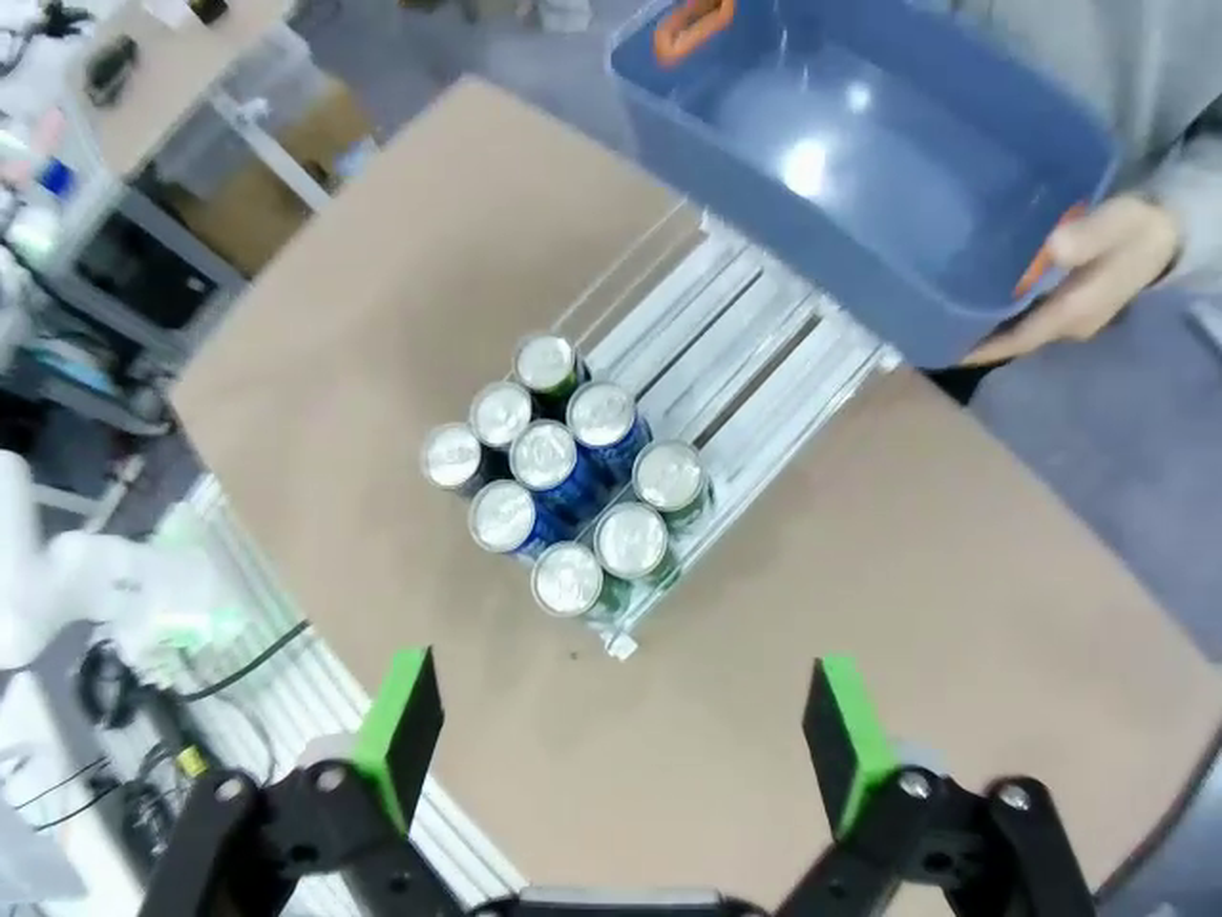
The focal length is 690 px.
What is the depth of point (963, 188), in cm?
40.3
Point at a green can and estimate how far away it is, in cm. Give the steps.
Position in the image: (673, 486)
Edges: (649, 505), (697, 456)
Apparent size = sqrt((697 - 649)^2 + (505 - 456)^2) = 69 px
Actual size: about 4.9 cm
Distance = focal length * actual size / apparent size = 690 * 4.9 / 69 = 49.0 cm
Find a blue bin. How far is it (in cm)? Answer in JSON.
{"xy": [863, 134], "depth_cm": 42.6}
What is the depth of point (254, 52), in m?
1.382
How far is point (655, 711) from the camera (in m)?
0.581
